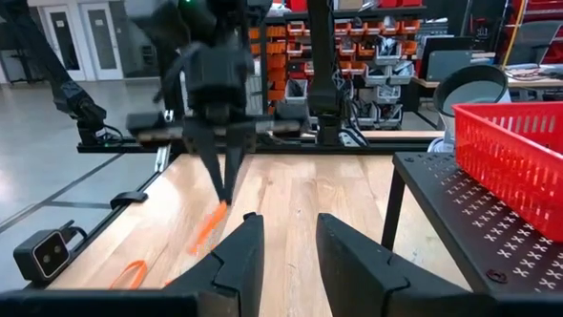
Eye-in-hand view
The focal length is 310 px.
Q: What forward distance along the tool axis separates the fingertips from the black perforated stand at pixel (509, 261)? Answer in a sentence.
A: To be level with the black perforated stand at pixel (509, 261), the gripper must still advance 0.054 m.
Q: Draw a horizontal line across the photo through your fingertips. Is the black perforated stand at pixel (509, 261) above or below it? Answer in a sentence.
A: The black perforated stand at pixel (509, 261) appears below the fingertips in the photo.
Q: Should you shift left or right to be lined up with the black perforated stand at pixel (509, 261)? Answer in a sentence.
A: With respect to the fingers, the black perforated stand at pixel (509, 261) is located on the right.
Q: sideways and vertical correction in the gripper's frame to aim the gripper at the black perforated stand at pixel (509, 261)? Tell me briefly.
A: Shift 0.135 m right and 0.055 m down.
